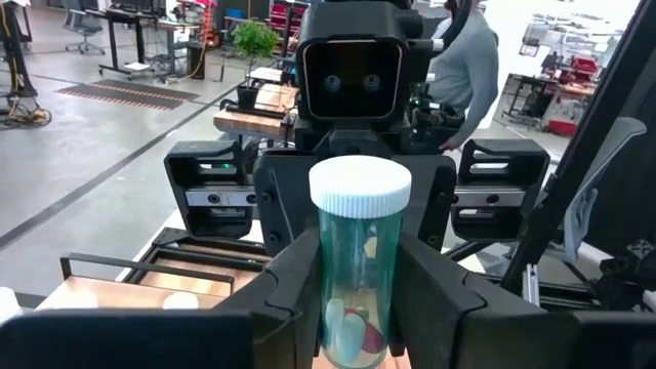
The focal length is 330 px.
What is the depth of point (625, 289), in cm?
68.0
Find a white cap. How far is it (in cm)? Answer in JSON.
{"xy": [361, 183], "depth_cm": 8.7}
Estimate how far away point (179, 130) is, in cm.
358.5
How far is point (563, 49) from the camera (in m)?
4.517
